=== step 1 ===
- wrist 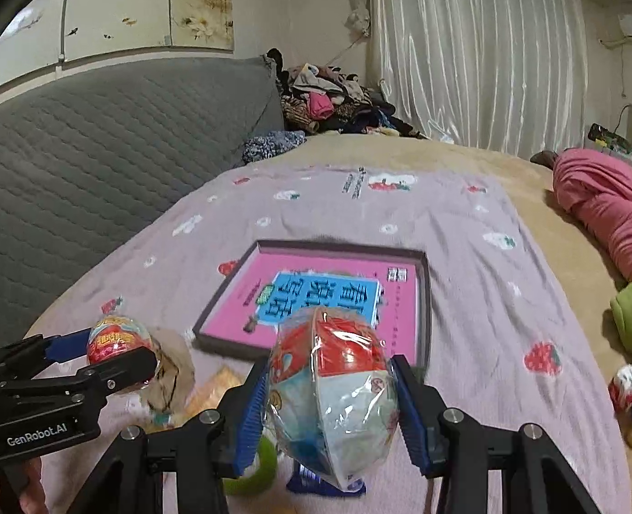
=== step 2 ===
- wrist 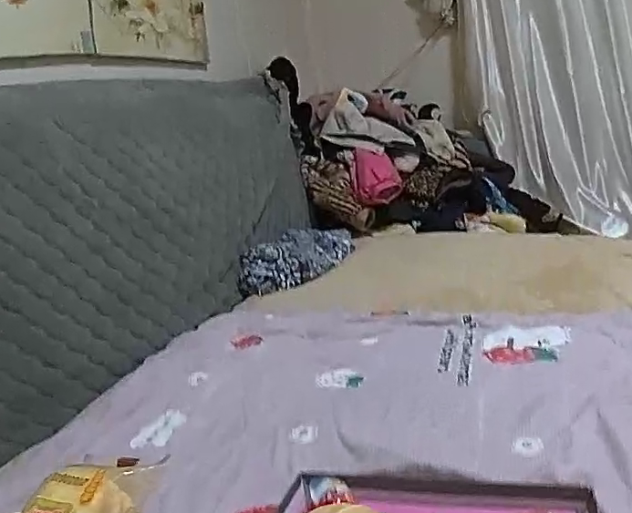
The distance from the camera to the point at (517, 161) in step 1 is 112.7 centimeters.
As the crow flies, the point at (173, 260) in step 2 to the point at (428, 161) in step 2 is 115.1 centimeters.
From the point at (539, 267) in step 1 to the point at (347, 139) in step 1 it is 126.1 centimeters.
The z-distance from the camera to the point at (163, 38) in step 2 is 164.8 centimeters.
